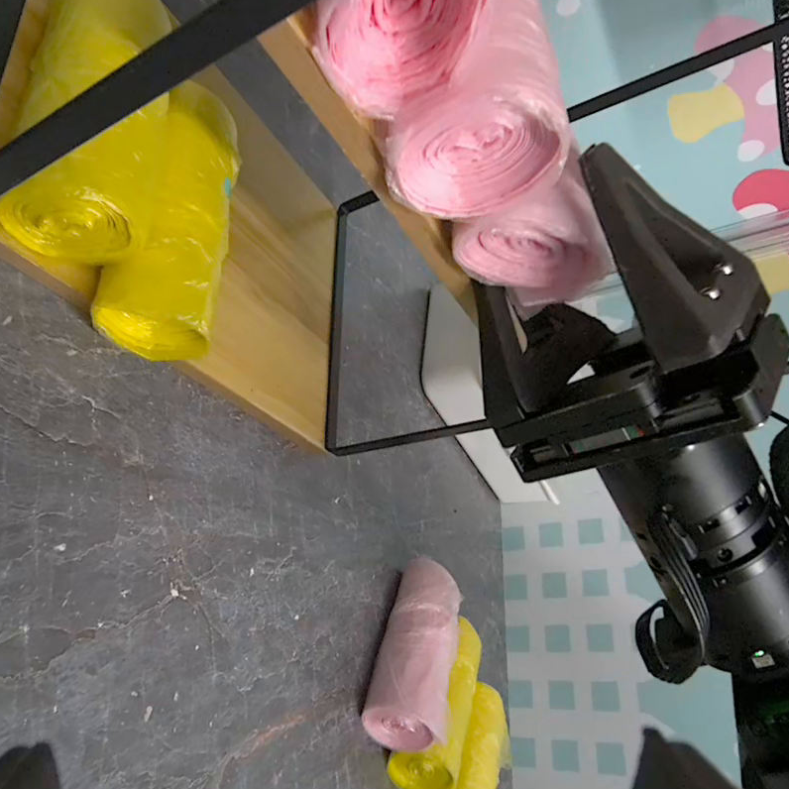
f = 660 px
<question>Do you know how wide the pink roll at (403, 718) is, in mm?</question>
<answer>54 mm</answer>
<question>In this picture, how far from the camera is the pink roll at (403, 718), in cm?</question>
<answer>45 cm</answer>
